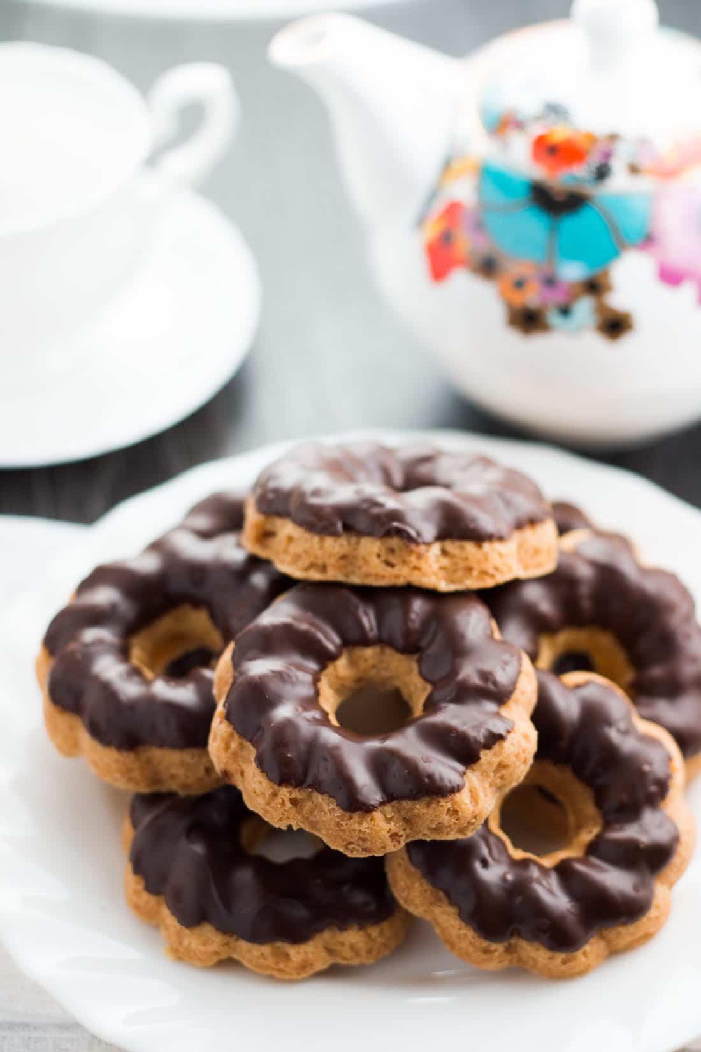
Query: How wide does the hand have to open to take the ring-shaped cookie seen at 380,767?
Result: About 2.6 inches.
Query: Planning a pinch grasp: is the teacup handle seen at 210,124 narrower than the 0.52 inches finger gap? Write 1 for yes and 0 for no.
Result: 0
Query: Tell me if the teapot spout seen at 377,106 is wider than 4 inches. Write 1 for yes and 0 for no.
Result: 0
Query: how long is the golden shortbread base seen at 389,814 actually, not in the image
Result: About 2.6 inches.
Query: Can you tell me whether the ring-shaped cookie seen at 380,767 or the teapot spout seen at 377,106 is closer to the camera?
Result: The ring-shaped cookie.
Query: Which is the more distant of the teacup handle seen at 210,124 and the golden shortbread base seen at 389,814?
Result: The teacup handle.
